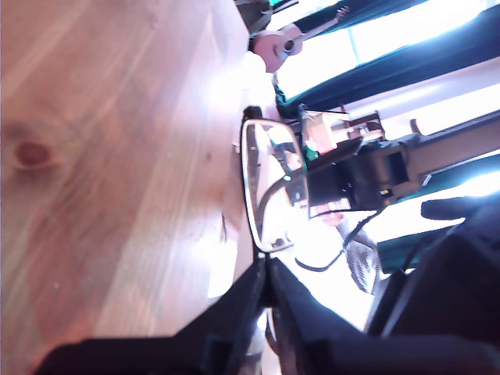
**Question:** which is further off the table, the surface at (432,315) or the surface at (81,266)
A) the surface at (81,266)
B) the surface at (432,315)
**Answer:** B

